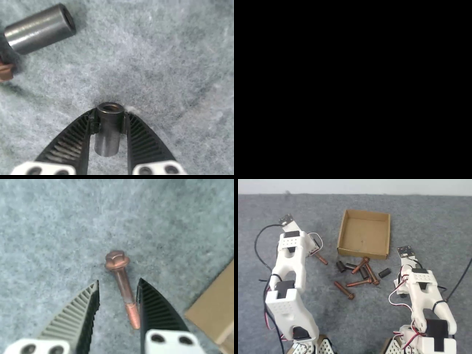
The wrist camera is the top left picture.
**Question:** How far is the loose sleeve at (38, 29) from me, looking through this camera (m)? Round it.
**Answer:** ~0.09 metres

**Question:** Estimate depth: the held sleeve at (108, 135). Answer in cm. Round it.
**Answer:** ~11 centimetres

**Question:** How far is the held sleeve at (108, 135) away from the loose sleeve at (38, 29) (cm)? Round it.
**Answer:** ~8 centimetres

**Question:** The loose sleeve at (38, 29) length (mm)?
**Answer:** ~39 millimetres

